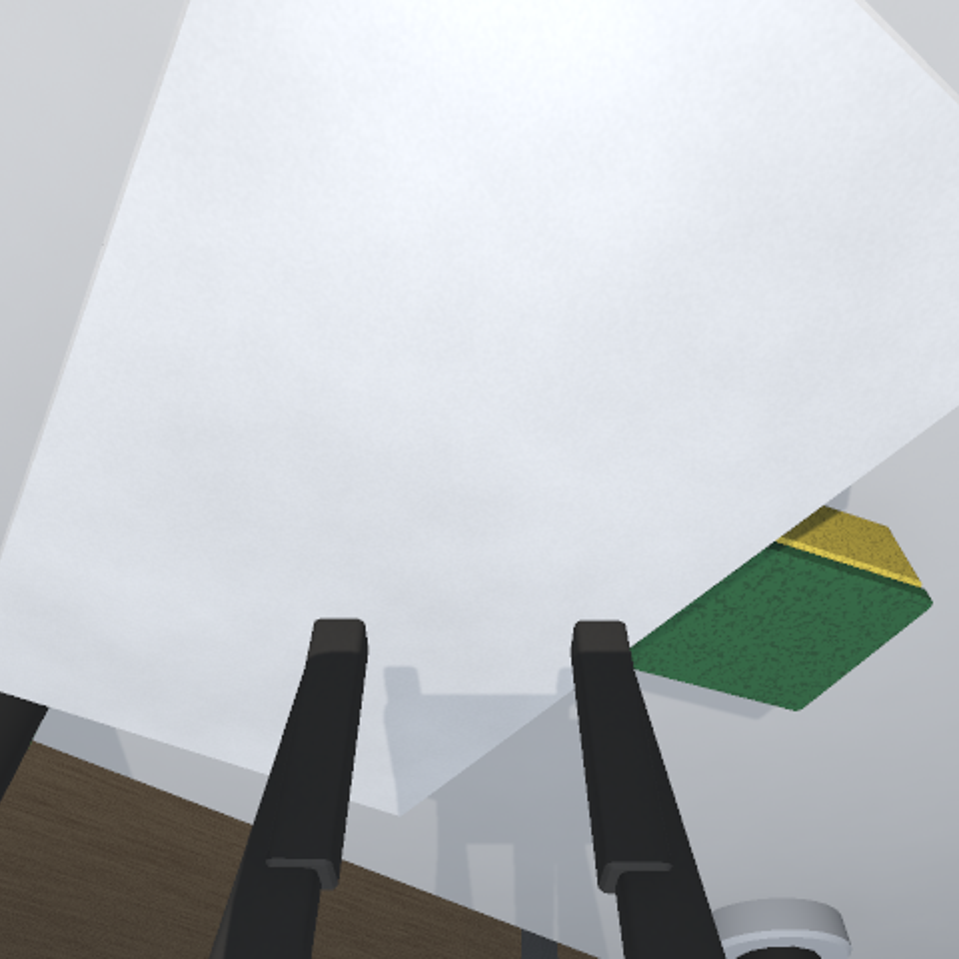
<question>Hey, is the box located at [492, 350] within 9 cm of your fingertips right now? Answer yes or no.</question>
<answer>yes</answer>
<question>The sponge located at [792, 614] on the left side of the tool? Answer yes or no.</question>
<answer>no</answer>
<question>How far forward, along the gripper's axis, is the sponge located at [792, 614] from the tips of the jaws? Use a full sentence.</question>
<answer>Projected onto the approach axis, the distance from the fingertips to the sponge located at [792, 614] comes to 7.0 cm.</answer>
